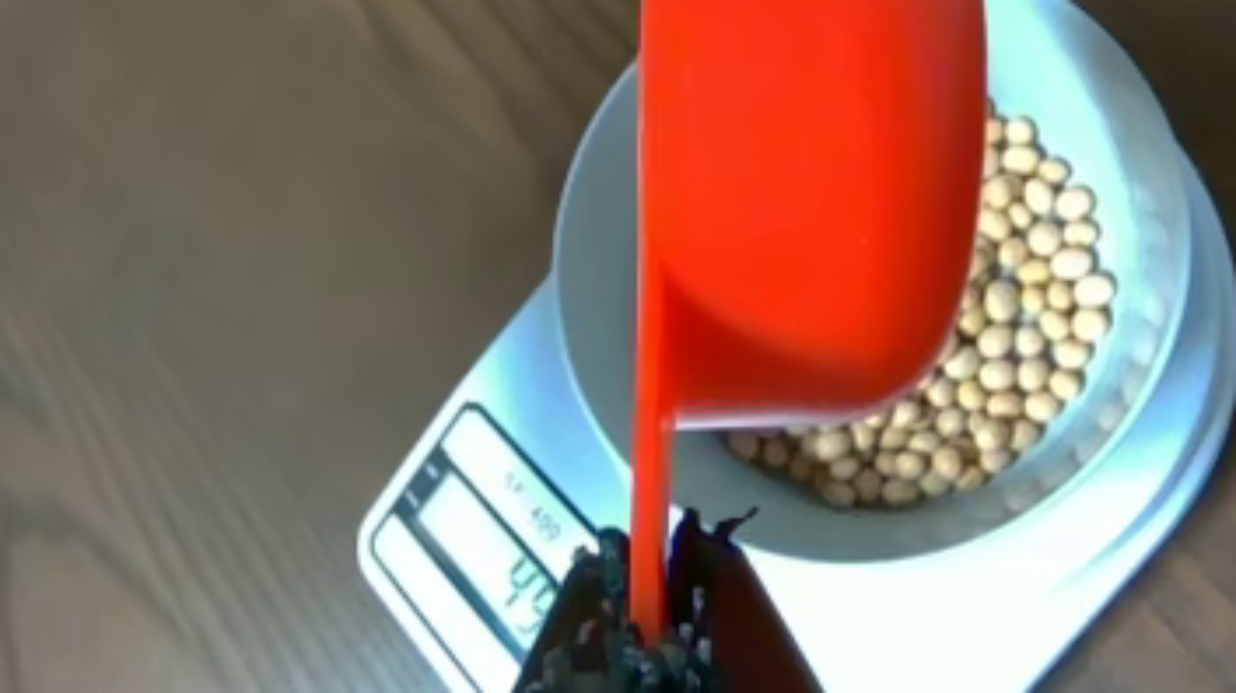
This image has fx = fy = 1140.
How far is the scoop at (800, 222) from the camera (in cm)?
9.7
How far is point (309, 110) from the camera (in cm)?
38.8
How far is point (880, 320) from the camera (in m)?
0.093
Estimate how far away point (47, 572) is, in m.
0.386
